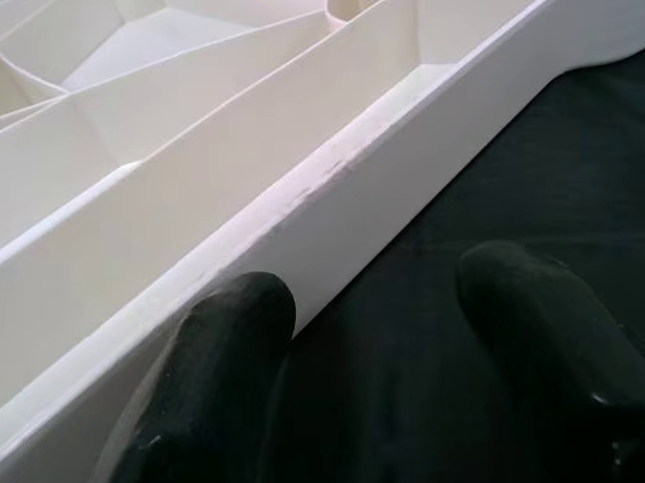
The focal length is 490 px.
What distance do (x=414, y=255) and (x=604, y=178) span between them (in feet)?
0.20

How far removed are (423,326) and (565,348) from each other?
2.33 inches

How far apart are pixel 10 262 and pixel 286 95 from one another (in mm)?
85

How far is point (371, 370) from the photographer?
11.6cm

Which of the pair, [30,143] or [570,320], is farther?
[30,143]

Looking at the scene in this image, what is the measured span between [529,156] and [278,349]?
0.11 metres

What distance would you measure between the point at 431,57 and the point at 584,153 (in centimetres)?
6.7

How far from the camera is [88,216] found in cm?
11.6

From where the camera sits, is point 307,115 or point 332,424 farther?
point 307,115

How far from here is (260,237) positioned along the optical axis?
0.10 meters

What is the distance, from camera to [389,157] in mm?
114

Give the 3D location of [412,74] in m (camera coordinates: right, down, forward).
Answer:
(0.034, -0.063, 0.184)

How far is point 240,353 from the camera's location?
2.82 inches

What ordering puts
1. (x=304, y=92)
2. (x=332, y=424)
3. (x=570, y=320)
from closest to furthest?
(x=570, y=320) < (x=332, y=424) < (x=304, y=92)

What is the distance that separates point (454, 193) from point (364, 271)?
4.0 cm

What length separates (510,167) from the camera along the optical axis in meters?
0.15

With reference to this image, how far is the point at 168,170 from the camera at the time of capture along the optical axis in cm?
12.8

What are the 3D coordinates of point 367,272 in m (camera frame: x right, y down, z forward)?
(0.012, 0.008, 0.134)

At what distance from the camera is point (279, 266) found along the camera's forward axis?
4.02 inches

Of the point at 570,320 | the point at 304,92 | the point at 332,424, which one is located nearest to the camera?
the point at 570,320

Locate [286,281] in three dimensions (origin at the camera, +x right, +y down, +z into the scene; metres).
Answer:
(-0.008, 0.009, 0.105)

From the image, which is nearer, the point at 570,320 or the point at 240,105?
the point at 570,320

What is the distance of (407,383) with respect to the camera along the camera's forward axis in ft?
0.37
